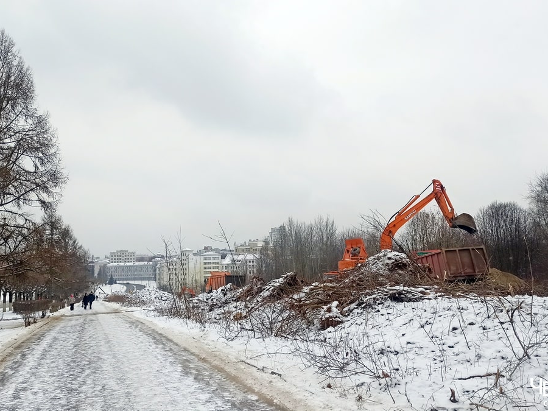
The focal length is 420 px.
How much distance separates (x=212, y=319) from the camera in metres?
15.8

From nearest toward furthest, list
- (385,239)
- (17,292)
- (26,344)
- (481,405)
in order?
(481,405)
(26,344)
(385,239)
(17,292)

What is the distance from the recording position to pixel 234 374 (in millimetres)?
7376

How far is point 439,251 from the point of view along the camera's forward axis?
14.8m

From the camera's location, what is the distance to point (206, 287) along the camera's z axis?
36.4 m

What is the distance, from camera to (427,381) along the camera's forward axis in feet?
18.1

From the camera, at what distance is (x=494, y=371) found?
5307mm

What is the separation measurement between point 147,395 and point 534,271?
48.7 m

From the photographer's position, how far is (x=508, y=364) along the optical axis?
538 cm

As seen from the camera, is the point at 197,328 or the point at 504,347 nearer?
the point at 504,347

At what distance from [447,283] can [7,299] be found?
278ft

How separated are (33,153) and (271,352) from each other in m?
18.5

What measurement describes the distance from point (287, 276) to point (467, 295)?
22.4 ft

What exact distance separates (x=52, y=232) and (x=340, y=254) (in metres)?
43.8

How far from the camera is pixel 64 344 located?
38.6 feet

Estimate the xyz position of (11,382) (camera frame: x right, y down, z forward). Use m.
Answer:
(-4.49, 3.03, 7.02)

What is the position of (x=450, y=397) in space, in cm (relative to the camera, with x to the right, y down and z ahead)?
(201, 218, 490)

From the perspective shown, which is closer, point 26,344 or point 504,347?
point 504,347

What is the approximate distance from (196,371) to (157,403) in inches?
86.2

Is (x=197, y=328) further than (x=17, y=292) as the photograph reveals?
No

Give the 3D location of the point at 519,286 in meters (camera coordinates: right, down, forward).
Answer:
(6.54, 2.17, 11.57)

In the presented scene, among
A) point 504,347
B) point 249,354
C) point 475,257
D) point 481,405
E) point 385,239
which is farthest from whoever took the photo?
point 385,239

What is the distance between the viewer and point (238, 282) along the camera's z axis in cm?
2722
